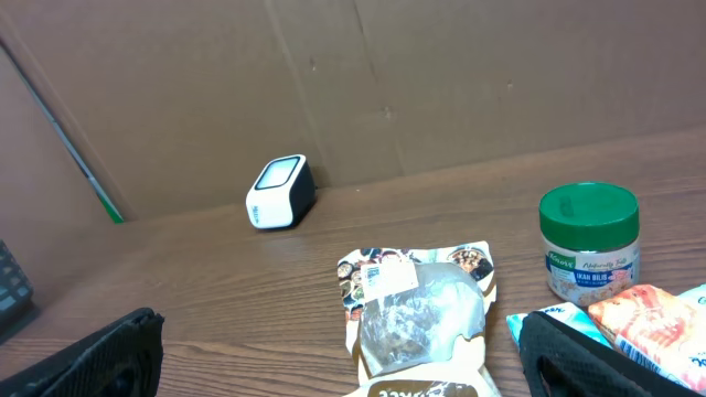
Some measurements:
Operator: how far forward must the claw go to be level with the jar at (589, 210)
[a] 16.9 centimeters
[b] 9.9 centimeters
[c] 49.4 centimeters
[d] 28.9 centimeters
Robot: a
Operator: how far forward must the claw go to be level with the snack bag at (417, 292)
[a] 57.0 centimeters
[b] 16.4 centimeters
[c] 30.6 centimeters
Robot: b
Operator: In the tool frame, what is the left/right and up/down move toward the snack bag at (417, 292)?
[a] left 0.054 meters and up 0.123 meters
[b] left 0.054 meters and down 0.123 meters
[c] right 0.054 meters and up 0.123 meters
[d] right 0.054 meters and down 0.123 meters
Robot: d
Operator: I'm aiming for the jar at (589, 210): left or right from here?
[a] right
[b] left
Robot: a
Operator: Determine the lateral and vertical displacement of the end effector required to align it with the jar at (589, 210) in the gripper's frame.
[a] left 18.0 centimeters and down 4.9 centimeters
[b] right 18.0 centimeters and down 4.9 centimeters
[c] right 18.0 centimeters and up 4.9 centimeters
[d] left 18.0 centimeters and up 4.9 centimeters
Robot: b
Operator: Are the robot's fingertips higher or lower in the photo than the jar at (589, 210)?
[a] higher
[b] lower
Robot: b
